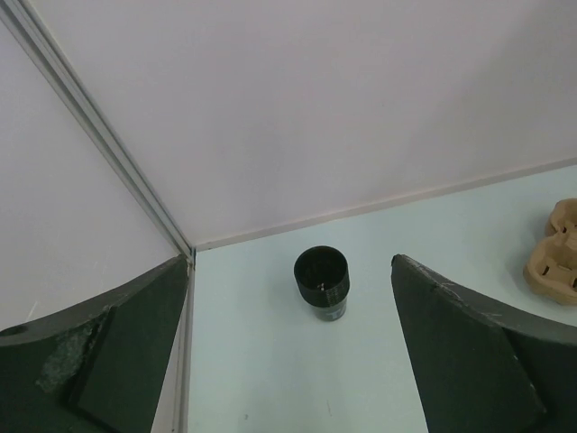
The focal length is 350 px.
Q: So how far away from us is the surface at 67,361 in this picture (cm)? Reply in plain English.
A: The image puts the surface at 67,361 at a depth of 7 centimetres.
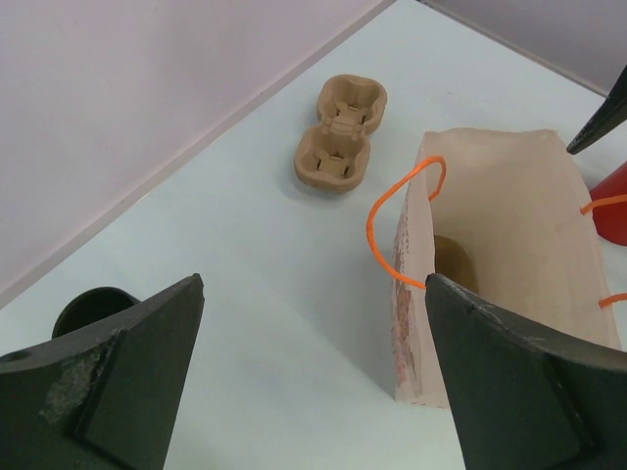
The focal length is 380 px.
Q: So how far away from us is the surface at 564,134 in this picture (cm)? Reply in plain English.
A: The image puts the surface at 564,134 at a depth of 64 centimetres.
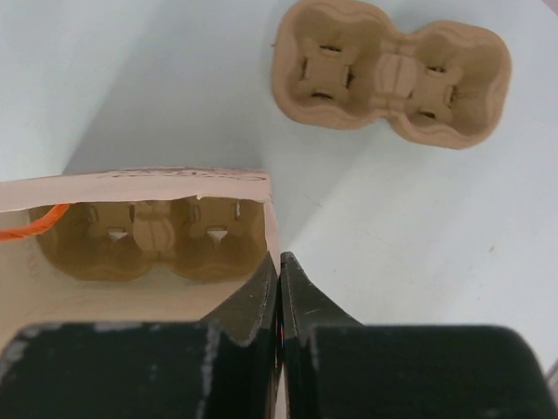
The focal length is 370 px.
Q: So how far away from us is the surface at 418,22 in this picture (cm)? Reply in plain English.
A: The image puts the surface at 418,22 at a depth of 37 centimetres.
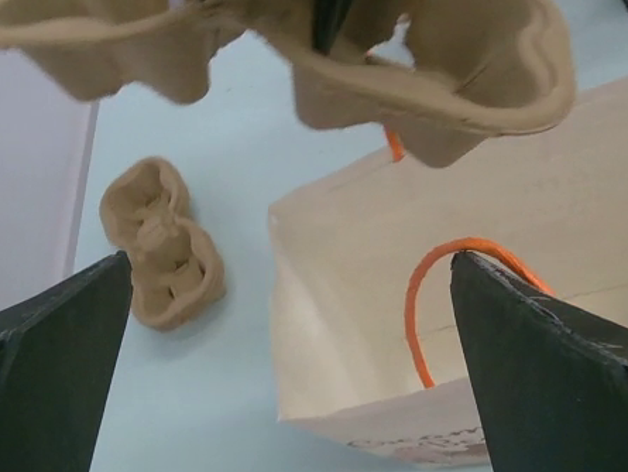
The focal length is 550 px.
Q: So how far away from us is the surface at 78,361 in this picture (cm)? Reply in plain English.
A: The image puts the surface at 78,361 at a depth of 11 centimetres.
